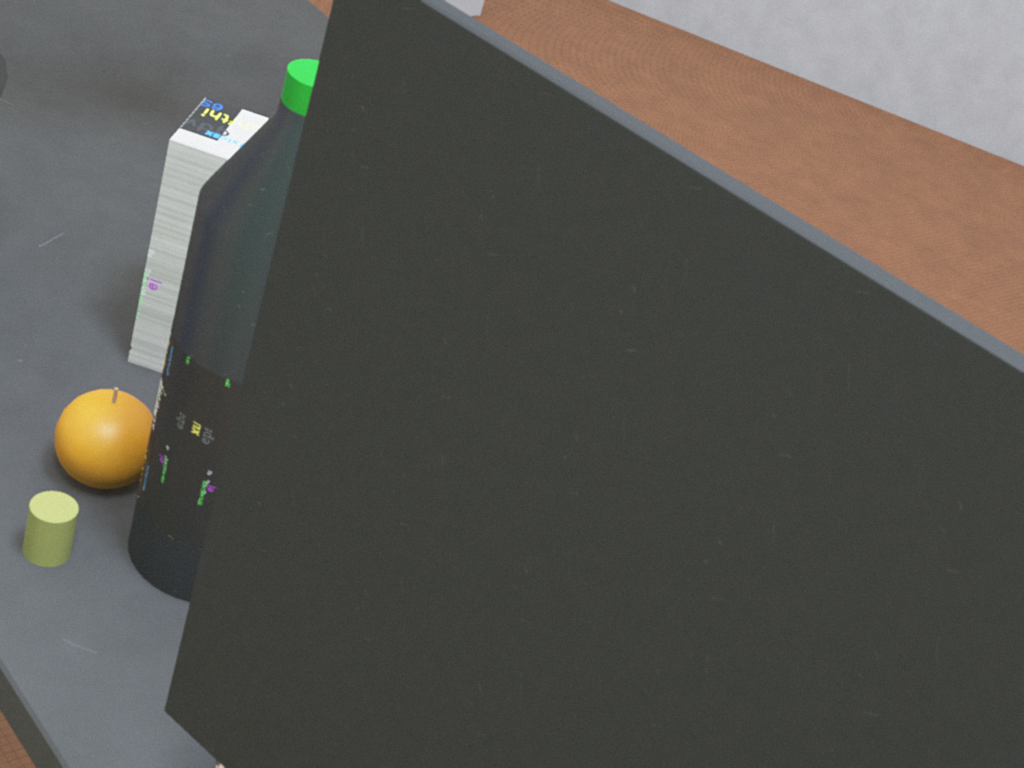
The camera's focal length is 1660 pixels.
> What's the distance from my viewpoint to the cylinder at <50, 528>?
90.3 centimetres
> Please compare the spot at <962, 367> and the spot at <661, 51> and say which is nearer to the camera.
the spot at <962, 367>
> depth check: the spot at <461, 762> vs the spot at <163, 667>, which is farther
the spot at <163, 667>
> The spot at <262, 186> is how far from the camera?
79.9 centimetres
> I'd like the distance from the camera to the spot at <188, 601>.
92.7 centimetres
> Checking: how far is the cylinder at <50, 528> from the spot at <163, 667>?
10.0 centimetres
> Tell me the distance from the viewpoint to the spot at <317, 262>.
58.1 centimetres
